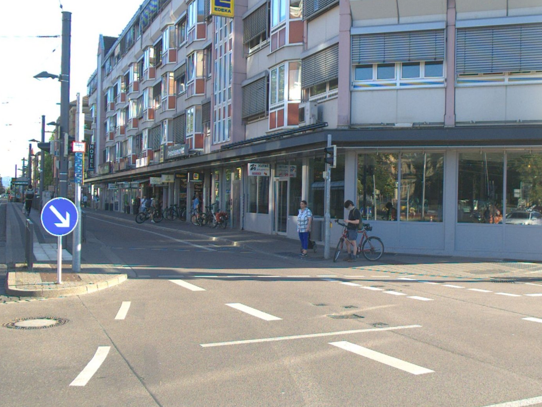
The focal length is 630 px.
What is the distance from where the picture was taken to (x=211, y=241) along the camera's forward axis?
23331 millimetres

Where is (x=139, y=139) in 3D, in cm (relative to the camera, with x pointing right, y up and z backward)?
(-1130, 521, -5454)

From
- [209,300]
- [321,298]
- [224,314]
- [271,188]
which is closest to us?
[224,314]

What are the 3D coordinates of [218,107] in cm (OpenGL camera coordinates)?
(-263, 460, -3177)

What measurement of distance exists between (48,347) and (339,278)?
759cm

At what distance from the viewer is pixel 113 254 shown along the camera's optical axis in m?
16.9

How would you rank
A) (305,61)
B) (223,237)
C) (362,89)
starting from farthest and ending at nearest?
(223,237) → (305,61) → (362,89)

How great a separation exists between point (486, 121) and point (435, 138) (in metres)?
1.59

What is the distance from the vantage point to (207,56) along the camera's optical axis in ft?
117

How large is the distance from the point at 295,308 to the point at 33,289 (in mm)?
4028

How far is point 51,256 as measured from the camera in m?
15.8

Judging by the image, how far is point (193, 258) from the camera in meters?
16.5

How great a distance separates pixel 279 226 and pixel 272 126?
157 inches

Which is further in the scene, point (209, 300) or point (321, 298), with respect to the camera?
point (321, 298)

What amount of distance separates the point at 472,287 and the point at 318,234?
6794mm

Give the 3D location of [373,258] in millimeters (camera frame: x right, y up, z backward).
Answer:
(2906, -1473, -17705)

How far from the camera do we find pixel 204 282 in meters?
11.8

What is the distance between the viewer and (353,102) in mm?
19814

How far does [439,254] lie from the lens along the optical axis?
18.8 metres

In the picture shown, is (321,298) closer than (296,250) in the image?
Yes

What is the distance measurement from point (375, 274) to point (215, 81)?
802 inches

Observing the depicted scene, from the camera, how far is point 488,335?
7490mm
